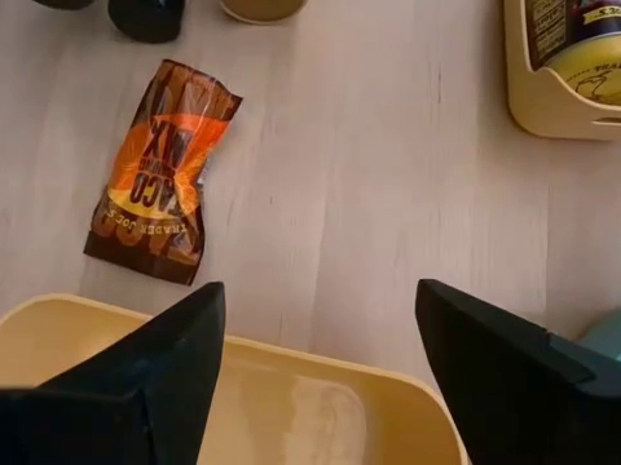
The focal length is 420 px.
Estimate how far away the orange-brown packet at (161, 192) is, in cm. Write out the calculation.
Physical span ≈ 12.0 cm
Opposite edges: (136, 270), (200, 72)
Span in pixels = sqrt((200 - 136)^2 + (270 - 72)^2) = 208 px
Depth = focal length * physical span / span in pixels = 420 * 12.0 / 208 = 24.2 cm
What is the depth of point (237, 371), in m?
0.245
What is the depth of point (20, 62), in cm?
28.0
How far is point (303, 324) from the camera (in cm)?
25.1
